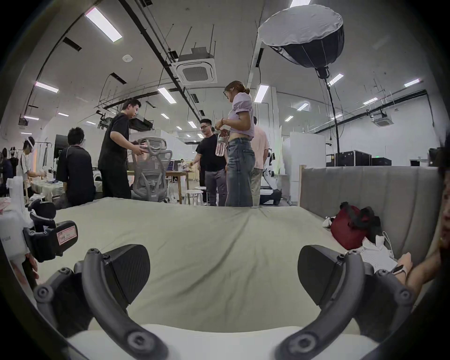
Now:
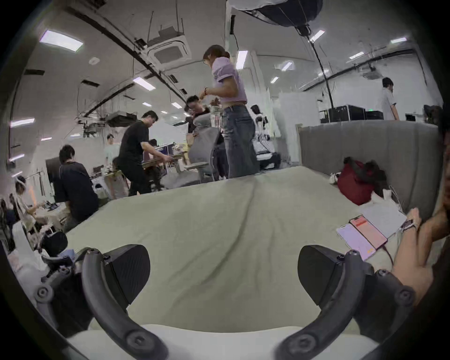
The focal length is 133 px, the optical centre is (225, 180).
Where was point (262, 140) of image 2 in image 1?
[266, 175]
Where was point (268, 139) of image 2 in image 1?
[273, 176]
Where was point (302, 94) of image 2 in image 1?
[312, 136]
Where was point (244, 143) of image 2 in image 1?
[247, 174]
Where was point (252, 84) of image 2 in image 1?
[267, 119]
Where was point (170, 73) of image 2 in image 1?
[193, 92]
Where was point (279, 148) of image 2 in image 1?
[281, 186]
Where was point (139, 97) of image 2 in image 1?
[159, 106]
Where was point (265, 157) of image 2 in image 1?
[266, 192]
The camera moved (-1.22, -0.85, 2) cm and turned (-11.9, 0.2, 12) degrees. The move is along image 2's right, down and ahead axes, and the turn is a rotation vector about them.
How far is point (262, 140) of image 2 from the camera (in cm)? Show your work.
Match in image 1: (266, 175)
Lens distortion: small
Without the rotation = (266, 175) rotated by (11.9, -0.2, -12) degrees = (262, 138)
Shift in y = 138 - 140 = -2 px, too small to triangulate
Estimated depth ≈ 294.5 cm
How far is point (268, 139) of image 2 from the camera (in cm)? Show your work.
Match in image 1: (273, 176)
Lens distortion: small
Without the rotation = (273, 176) rotated by (11.9, -0.2, -12) degrees = (269, 138)
Shift in x = 269 - 268 = 1 px, too small to triangulate
Estimated depth ≈ 297.2 cm
